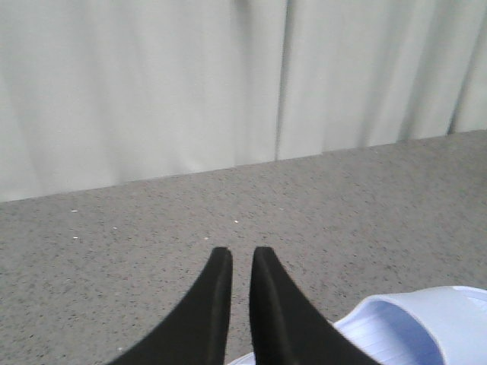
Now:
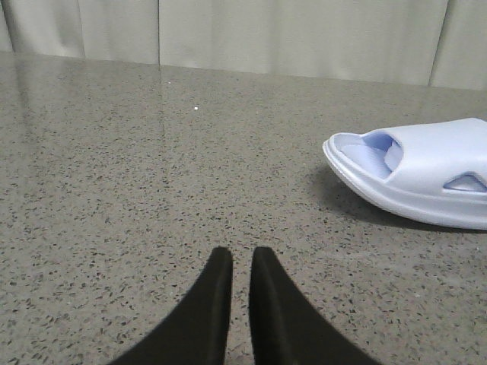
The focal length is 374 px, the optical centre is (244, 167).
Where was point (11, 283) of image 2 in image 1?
out of view
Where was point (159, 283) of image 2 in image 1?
out of view
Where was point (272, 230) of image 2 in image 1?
out of view
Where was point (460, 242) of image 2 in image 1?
out of view
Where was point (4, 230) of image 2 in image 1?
out of view
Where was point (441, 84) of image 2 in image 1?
[286, 155]
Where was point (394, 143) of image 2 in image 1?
out of view
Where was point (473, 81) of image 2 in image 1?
[312, 147]
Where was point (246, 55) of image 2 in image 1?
[85, 172]
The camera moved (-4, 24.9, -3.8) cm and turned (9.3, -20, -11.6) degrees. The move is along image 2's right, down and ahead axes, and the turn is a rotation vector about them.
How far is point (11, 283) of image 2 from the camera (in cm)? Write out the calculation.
Same point in image 1: out of view, so can't triangulate
Estimated depth ≈ 19.4 cm
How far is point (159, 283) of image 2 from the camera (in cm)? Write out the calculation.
Same point in image 1: out of view, so can't triangulate
Estimated depth ≈ 20.1 cm
